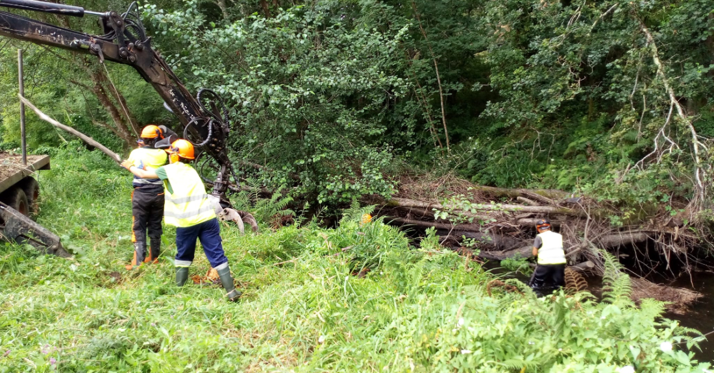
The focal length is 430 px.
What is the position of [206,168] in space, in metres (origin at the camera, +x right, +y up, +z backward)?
(-3.35, 0.39, -9.61)

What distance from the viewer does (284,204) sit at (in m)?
8.06

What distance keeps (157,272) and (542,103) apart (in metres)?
7.83

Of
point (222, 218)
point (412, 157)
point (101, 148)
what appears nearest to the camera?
point (101, 148)

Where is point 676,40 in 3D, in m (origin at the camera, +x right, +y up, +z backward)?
(6.01, 2.75, -8.10)

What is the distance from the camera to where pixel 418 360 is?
300 cm

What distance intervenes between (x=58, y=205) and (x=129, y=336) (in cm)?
540

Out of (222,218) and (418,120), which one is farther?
(418,120)

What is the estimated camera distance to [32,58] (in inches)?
432

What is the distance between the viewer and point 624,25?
841 centimetres

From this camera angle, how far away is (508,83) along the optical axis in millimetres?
10156

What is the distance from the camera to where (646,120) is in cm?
834

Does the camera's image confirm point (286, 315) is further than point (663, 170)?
No

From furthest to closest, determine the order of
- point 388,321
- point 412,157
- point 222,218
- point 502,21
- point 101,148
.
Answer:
point 412,157
point 502,21
point 222,218
point 101,148
point 388,321

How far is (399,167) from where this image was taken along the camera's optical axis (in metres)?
10.2

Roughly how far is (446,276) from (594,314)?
68.3 inches

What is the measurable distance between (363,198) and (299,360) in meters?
6.01

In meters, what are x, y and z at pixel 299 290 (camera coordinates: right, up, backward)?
(-0.56, -1.00, -4.17)

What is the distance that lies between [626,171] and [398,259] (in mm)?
5129

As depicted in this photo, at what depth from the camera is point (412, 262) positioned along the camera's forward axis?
509cm

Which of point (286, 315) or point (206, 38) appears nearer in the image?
point (286, 315)

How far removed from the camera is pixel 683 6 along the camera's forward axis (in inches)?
307

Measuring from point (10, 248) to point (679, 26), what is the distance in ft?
36.0
